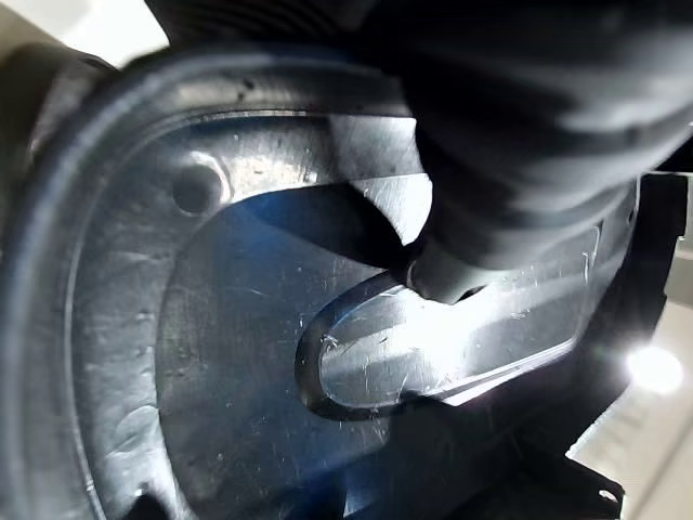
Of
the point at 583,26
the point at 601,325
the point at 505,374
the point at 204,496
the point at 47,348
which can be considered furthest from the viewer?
the point at 601,325

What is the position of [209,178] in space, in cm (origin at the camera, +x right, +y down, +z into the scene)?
(-3.3, -2.0, 7.3)

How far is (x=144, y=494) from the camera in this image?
0.256ft

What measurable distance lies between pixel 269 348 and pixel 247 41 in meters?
0.071

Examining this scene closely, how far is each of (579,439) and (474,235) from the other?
7.48 inches

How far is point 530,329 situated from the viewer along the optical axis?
0.165 m

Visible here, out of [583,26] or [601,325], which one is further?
[601,325]

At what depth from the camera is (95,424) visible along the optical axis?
70 millimetres

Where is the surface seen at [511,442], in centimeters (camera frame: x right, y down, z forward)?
(8.6, 9.6, 18.2)

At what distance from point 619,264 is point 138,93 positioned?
26.6cm

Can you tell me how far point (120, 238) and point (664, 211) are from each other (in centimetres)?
30.3

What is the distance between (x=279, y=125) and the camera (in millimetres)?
77

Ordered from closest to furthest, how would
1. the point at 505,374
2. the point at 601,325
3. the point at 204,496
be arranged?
the point at 204,496 → the point at 505,374 → the point at 601,325

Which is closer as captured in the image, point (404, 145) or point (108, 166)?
point (108, 166)

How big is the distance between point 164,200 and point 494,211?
0.073m

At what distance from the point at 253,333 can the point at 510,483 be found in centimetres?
17.4

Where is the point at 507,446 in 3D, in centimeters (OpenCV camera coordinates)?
(8.3, 9.8, 18.1)

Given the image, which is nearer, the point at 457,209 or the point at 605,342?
the point at 457,209

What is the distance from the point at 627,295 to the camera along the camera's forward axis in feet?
0.751

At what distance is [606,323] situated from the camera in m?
0.227

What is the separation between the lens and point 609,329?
0.230 metres

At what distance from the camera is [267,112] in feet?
0.246

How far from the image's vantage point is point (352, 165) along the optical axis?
89mm
